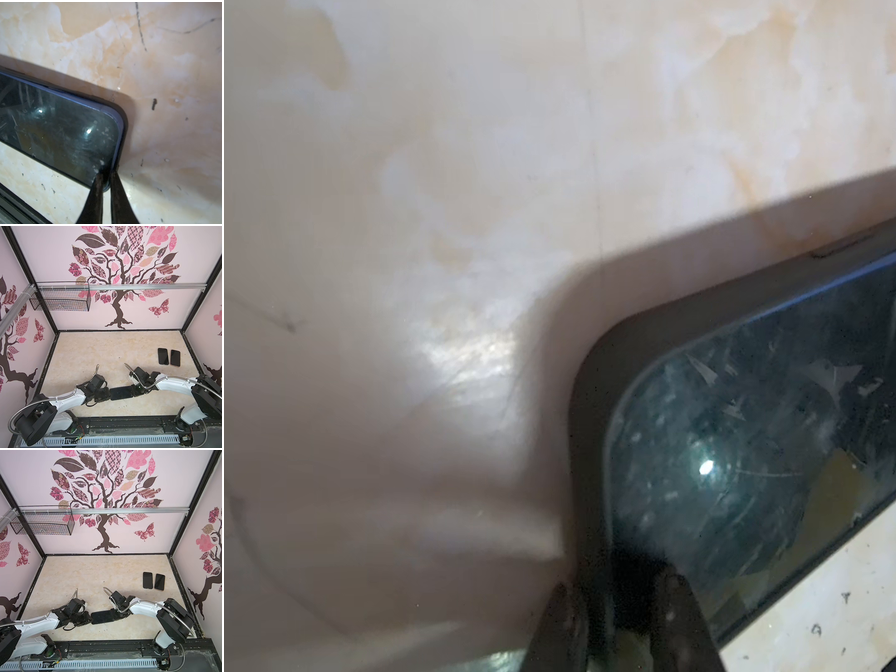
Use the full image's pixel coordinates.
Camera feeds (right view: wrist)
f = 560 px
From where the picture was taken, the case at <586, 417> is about 80 mm away.
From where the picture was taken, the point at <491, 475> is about 83 mm away.
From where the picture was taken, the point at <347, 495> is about 72 mm away.
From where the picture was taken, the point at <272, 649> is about 74 mm away.
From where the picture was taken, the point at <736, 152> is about 87 mm away.
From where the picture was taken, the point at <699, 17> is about 75 mm away.
